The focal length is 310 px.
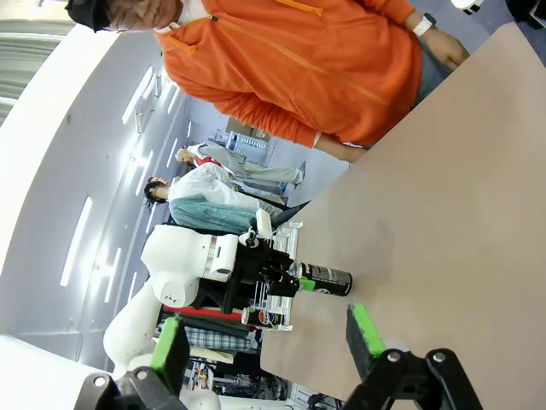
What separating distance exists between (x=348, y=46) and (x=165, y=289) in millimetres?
555

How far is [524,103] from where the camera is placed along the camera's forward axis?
261 millimetres

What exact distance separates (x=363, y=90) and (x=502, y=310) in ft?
1.68

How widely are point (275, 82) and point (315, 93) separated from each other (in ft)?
0.29

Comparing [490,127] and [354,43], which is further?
[354,43]

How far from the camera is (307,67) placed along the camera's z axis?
0.58m

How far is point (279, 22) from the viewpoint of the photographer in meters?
0.53

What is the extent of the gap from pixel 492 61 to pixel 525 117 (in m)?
0.12

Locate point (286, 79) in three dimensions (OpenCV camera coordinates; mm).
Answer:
(37, -278, 603)

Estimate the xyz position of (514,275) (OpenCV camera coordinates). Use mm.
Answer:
(260, 64, 252)

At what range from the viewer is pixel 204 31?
54.5 centimetres

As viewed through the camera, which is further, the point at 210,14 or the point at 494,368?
the point at 210,14

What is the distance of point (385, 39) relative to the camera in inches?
21.03

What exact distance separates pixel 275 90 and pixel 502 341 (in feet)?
1.95

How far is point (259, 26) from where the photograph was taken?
0.53 meters

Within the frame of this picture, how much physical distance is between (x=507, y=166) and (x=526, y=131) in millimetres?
51

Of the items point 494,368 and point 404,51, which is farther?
point 404,51

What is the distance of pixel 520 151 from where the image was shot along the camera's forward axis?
10.51 inches

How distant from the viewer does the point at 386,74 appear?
58.2cm

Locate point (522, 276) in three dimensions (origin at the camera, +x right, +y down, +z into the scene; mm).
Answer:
(262, 63, 240)

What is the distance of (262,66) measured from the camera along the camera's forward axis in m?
0.59
